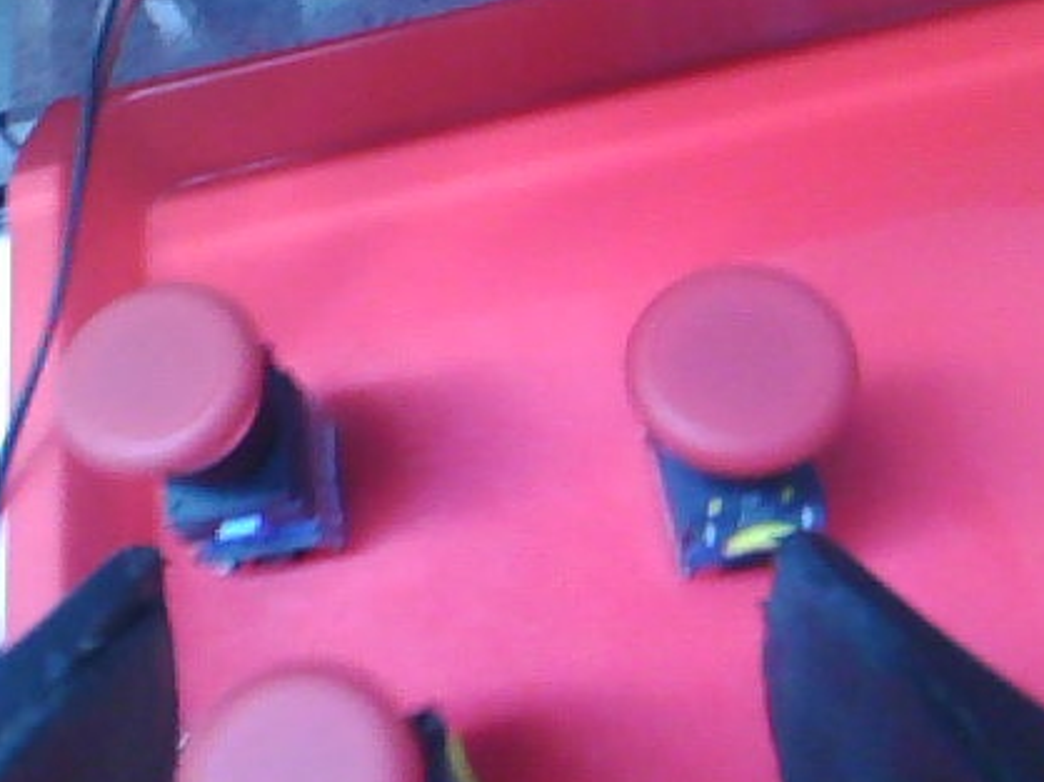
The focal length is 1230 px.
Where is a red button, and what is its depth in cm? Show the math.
Position in the image: (740, 353)
Edge pixels: (628, 371), (855, 371)
Apparent size = 855 − 628 = 227 px
Actual size ≈ 3.7 cm
Depth = focal length × actual size ÷ apparent size = 1230 × 3.7 ÷ 227 = 20.0 cm
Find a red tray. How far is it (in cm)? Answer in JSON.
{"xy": [980, 113], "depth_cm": 30.9}
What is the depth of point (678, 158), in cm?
31.7
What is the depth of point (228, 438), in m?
0.221
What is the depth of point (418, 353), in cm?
30.2
